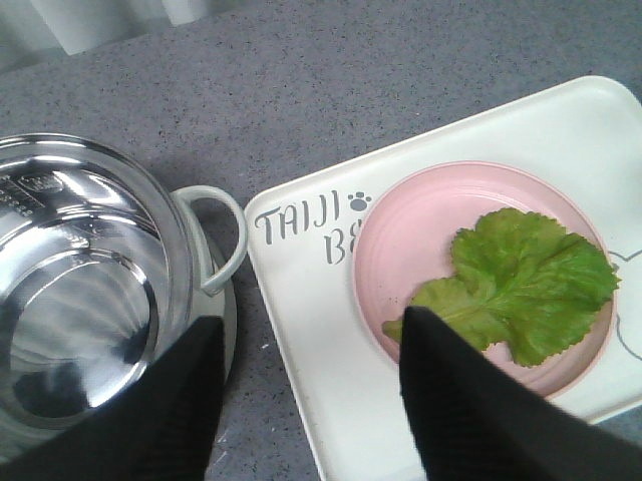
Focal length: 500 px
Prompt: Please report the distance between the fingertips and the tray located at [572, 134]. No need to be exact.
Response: 42 centimeters

